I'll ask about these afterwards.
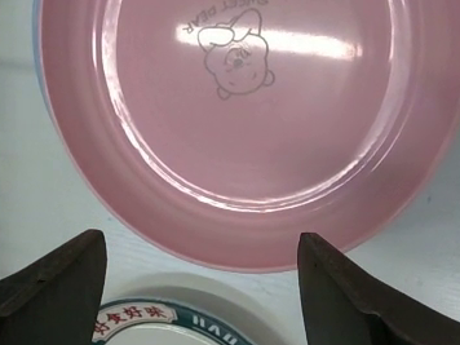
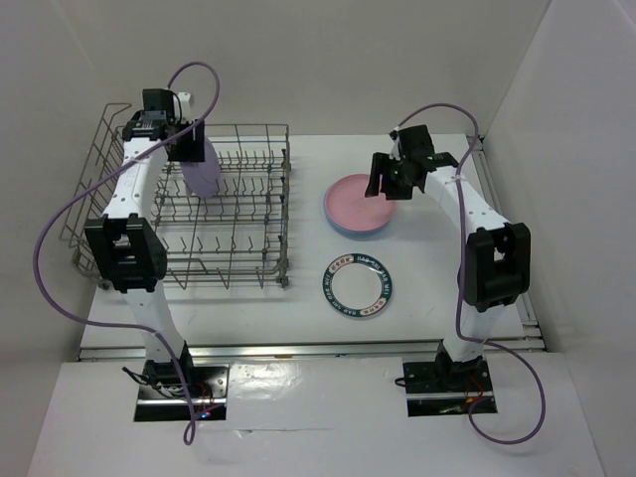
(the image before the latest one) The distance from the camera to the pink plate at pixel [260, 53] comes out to 24 centimetres.
